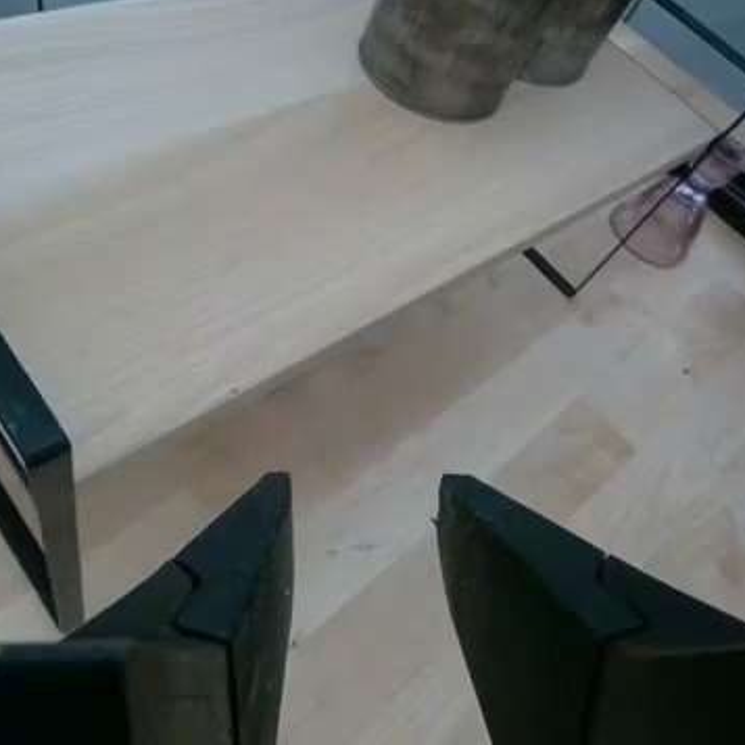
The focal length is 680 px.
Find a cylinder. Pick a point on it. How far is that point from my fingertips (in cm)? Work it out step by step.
Where the fingertips would meet: at (360, 495), depth ≈ 11.0 cm
Cylinder: at (447, 42), depth ≈ 28.6 cm
Forward = object depth - fingertip depth = 28.6 - 11.0 = 17.6 cm
Right of the fingertips ≈ 5.4 cm
Down from the fingertips ≈ -16.1 cm
Straight-line distance = √(forward² + right² + down²) = √(17.6² + 5.4² + (-16.1)²) = 24.5 cm
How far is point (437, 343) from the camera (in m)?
0.440
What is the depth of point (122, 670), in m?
0.036
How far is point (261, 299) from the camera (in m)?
0.235
